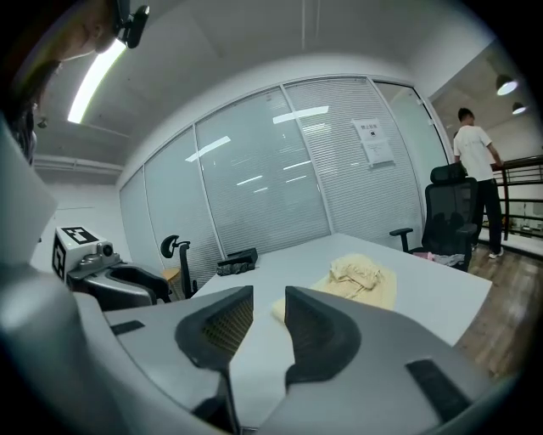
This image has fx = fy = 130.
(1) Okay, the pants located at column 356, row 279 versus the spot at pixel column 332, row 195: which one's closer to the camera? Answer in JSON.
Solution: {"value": "pants located at column 356, row 279"}
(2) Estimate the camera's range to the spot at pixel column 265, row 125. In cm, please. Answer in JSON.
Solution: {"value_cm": 106.6}
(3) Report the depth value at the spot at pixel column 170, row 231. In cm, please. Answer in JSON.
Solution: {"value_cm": 133.6}
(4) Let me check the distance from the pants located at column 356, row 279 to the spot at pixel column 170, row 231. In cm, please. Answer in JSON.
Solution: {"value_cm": 180.0}
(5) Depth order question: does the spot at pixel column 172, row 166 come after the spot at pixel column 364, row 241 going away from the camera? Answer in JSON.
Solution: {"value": true}
